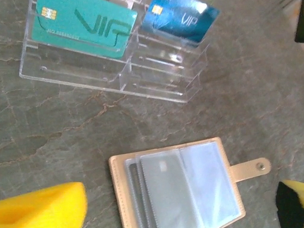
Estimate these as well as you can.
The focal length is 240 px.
how far left-right is the grey card at (167, 192) relative to the hand
Tell me briefly.
11mm left, more or less.
wrist cam says up or down from the gripper's centerline for the card holder at (179, 199)? Tell me briefly.
Down, in the image.
how far ahead along the gripper direction is the grey card at (167, 192)
Tell me briefly.
Looks like 109mm.
Report the distance the card holder at (179, 199) lies ahead of the fingertips along the gripper's heading. Tell me briefly.
About 111mm.
